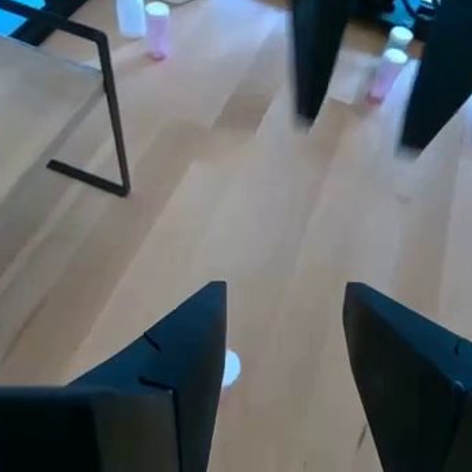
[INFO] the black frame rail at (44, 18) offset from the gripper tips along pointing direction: 22.5 centimeters
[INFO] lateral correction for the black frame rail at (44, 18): left
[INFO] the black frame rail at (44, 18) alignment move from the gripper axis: 14.5 centimeters left, 9.0 centimeters up
